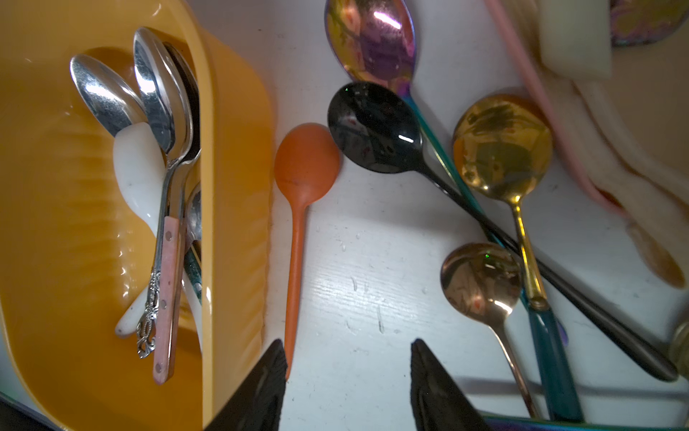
Q: Camera-to-surface at (x=180, y=166) range?
A. 0.30 m B. 0.08 m C. 0.15 m
A: C
Q: Please determine how far apart the orange spoon seen at (x=305, y=160) and the surface at (x=146, y=34) are.
A. 0.22 m B. 0.10 m
A: B
Q: I want to know how far the surface at (x=417, y=133) is from the camera.
A. 0.03 m B. 0.23 m C. 0.12 m D. 0.06 m
A: C
Q: From the camera's point of view, is the surface at (x=146, y=34) or the surface at (x=576, y=169) farther away?
A. the surface at (x=146, y=34) B. the surface at (x=576, y=169)
A: A
Q: From the camera's point of view, which is nearer: the surface at (x=146, y=149) or the orange spoon seen at (x=305, y=160)?
A. the surface at (x=146, y=149) B. the orange spoon seen at (x=305, y=160)
A: B
Q: distance from camera to the surface at (x=270, y=342)?
A. 0.37 m B. 0.18 m
A: B
Q: How far away does the surface at (x=285, y=292) sit from the point where this was shot?
A. 0.36 m B. 0.08 m C. 0.04 m D. 0.17 m
A: D
